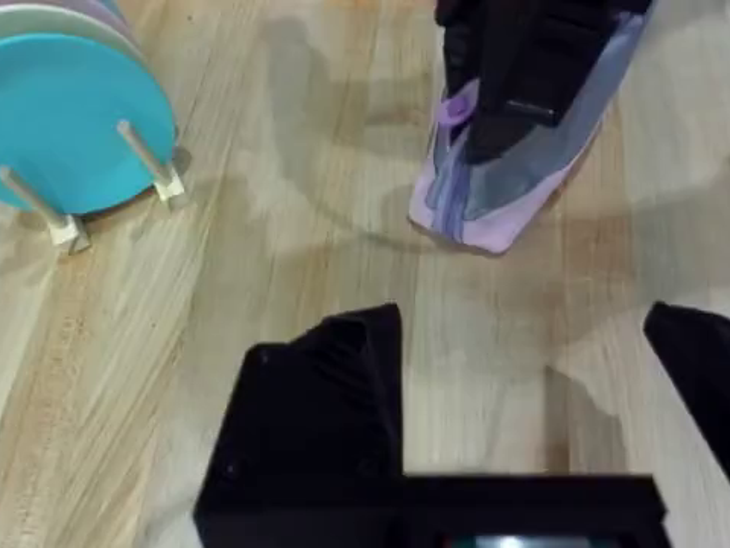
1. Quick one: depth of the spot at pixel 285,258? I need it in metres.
0.356 m
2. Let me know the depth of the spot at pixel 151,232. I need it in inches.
14.5 in
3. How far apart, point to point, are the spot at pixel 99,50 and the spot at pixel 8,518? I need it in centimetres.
24.9 cm
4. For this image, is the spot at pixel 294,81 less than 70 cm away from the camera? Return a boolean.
true
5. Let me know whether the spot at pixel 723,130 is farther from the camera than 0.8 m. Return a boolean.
false
